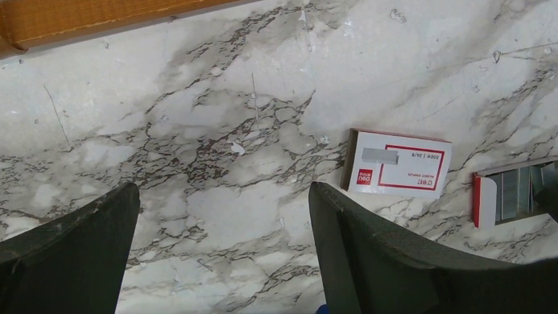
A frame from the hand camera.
L/R offset to the small red-and-white box located at [396, 165] from the tips? Round it. The left-right offset of the small red-and-white box located at [396, 165] with respect to the end effector is 11 cm to the right.
Along the viewing direction, how far away is the small red-and-white box located at [396, 165]? Round it. The range from the camera to the small red-and-white box located at [396, 165] is 22 cm.
